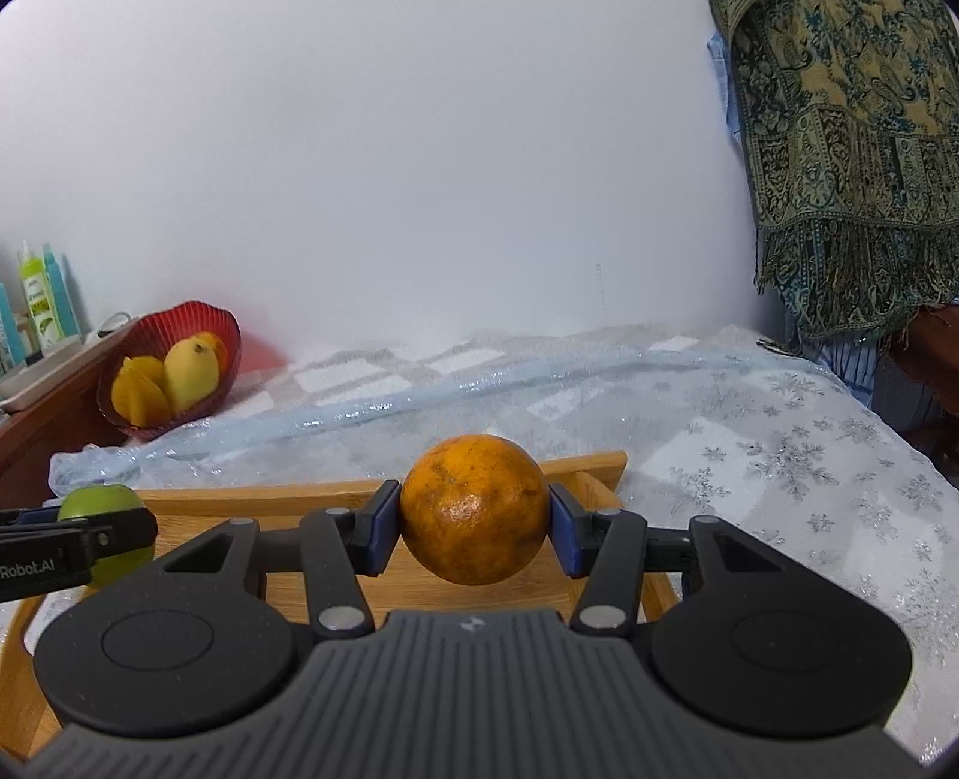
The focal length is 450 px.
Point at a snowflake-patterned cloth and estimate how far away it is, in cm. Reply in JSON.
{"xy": [744, 434], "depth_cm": 28.1}
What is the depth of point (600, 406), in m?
0.35
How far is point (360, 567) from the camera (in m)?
0.10
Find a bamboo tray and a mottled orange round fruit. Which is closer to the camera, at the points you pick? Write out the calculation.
Bamboo tray: at (184, 512), depth ≈ 26.4 cm
Mottled orange round fruit: at (474, 501), depth ≈ 11.8 cm
Compare the depths: 11.8 < 26.4
Closer: mottled orange round fruit
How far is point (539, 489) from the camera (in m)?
0.13
